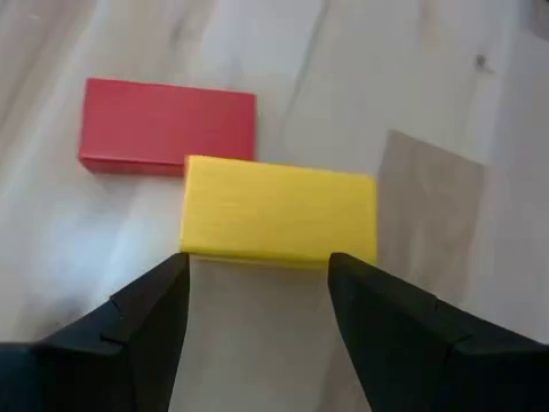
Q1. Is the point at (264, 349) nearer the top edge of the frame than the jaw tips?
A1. No.

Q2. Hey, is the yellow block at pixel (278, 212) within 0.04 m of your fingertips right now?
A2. Yes.

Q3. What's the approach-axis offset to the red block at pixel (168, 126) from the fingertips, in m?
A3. 0.031 m forward.

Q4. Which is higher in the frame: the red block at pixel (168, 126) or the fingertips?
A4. In the frame, the red block at pixel (168, 126) appears higher than the fingertips.

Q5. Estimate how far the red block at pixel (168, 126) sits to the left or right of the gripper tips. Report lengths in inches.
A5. Close to 1.1 in to the left.

